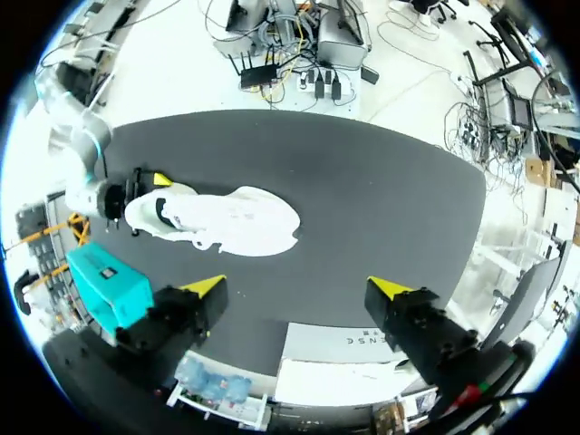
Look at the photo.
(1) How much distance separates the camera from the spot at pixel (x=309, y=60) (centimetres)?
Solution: The camera is 76.1 cm from the spot at pixel (x=309, y=60).
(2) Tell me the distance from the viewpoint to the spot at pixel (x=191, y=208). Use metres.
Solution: 0.243 m, roughly.
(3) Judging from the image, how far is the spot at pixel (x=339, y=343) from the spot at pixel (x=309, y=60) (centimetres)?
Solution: Around 115.8 cm.
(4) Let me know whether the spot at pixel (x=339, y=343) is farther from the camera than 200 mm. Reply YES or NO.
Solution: YES
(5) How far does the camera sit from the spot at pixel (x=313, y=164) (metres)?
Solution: It's 0.296 m away.
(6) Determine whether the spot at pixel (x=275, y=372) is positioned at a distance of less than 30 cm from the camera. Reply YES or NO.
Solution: NO
